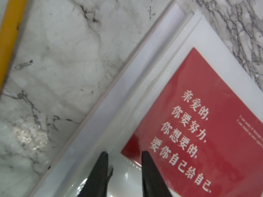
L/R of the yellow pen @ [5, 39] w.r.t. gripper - left
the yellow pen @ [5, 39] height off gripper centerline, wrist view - up: 72 mm
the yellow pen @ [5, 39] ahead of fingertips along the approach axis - 15 mm
